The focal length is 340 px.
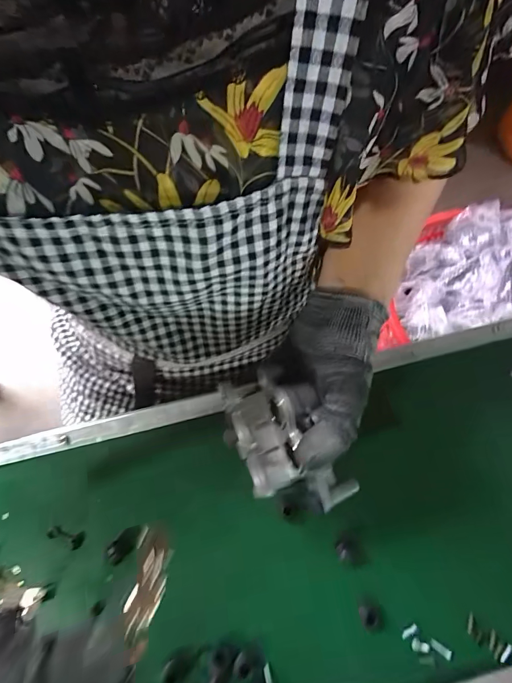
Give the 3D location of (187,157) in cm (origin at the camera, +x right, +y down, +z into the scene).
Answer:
(-3.4, -9.2, 17.0)

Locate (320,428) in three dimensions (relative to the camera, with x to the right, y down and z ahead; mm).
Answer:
(40, 54, 211)

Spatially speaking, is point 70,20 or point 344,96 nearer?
point 70,20

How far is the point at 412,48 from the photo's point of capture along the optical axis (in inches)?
6.45

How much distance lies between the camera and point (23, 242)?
17.4cm

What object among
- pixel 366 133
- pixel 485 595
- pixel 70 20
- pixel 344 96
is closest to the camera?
pixel 70 20

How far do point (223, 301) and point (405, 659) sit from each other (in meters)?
0.32

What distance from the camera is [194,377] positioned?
0.38 meters

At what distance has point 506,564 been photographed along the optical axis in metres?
0.30

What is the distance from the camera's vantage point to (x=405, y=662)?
0.892 feet

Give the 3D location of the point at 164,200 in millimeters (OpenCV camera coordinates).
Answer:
(-50, -76, 184)

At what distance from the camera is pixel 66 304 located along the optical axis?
227 millimetres

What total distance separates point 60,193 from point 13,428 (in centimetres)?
114.4

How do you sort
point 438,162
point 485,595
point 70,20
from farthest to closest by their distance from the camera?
1. point 485,595
2. point 438,162
3. point 70,20

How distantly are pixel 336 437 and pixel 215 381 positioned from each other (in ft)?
0.67

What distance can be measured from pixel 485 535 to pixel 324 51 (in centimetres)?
39.0

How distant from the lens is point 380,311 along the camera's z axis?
230mm

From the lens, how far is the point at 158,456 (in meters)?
0.34

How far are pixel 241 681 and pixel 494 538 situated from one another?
247 millimetres

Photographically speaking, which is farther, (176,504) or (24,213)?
(176,504)

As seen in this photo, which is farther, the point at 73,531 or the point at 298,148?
the point at 73,531

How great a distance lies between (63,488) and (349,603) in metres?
0.28

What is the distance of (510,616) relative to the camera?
28.3 centimetres
